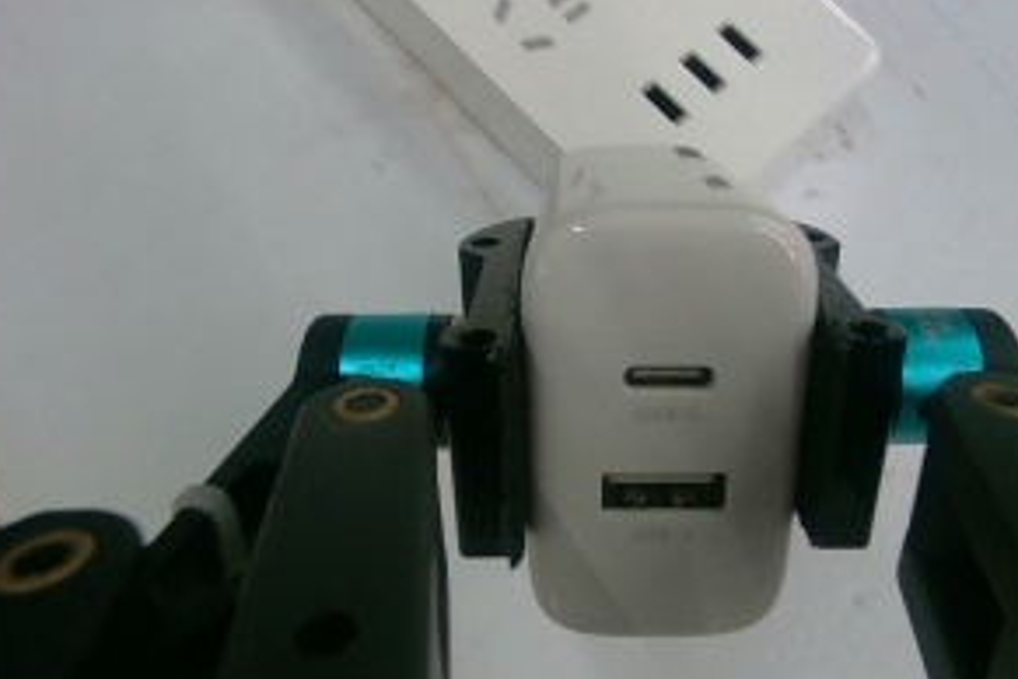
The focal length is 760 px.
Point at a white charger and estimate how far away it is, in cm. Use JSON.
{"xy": [669, 267], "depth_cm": 8.5}
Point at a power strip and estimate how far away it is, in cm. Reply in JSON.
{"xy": [613, 22], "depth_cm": 19.8}
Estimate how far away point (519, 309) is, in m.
0.092
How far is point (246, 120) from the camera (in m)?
0.215
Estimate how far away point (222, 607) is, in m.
0.062
